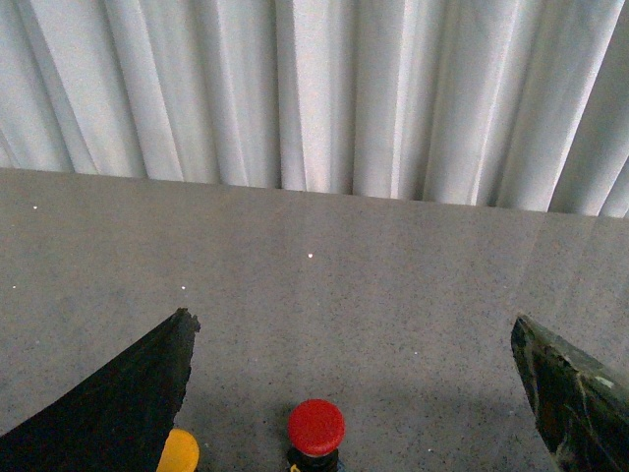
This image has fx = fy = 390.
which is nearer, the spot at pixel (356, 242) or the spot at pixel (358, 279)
the spot at pixel (358, 279)
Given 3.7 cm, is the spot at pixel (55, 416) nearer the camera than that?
no
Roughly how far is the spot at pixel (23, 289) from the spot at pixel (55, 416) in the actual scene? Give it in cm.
roughly 55 cm
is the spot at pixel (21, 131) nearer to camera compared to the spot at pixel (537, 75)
no
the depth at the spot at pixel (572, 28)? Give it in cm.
roughly 51 cm
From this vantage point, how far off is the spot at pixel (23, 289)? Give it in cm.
roughly 50 cm
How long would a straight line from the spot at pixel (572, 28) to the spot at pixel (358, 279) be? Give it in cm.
roughly 43 cm
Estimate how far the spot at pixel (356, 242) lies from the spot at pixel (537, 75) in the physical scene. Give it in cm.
roughly 35 cm
